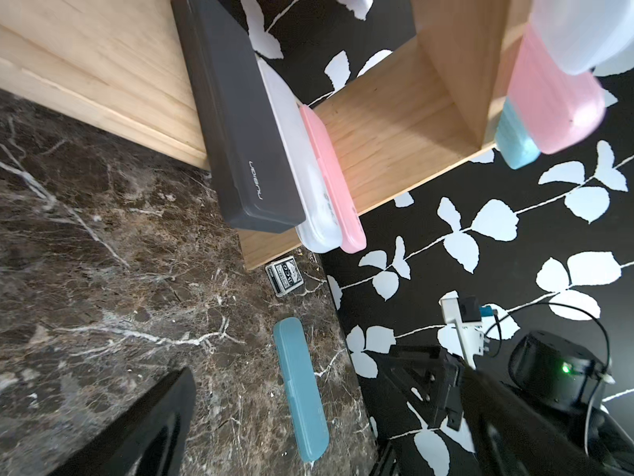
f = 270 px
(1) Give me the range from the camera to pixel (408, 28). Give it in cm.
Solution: I'd estimate 50.3 cm.
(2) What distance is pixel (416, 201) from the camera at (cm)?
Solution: Estimated at 77.2 cm.
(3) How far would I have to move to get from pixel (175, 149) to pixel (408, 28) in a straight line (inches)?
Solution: They're about 21.2 in apart.
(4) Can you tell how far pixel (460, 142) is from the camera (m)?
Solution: I'd estimate 0.346 m.
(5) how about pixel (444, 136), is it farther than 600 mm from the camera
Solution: no
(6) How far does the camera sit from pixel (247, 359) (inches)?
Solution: Close to 16.7 in.
